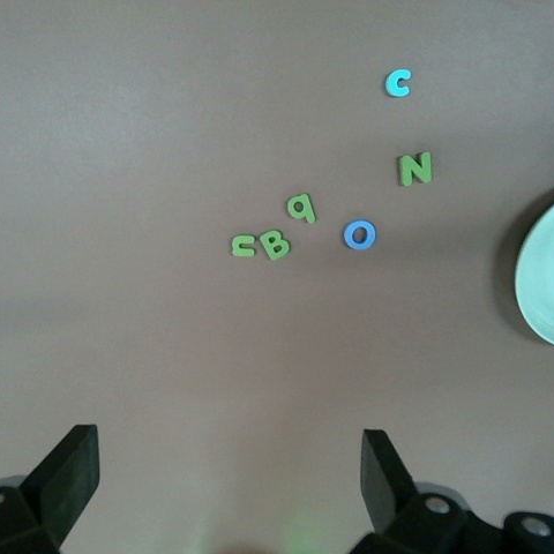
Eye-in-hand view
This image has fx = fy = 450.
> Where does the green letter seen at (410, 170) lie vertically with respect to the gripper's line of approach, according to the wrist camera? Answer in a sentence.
On the wrist cam picture, the green letter seen at (410, 170) is away from where the fingers aim, vertically, by 6.0in up.
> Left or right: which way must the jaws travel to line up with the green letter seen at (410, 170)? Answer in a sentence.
Compared with the jaws, the green letter seen at (410, 170) is off to the right.
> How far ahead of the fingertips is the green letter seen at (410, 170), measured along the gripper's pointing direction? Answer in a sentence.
To be level with the green letter seen at (410, 170), the gripper must still advance 12.4in.
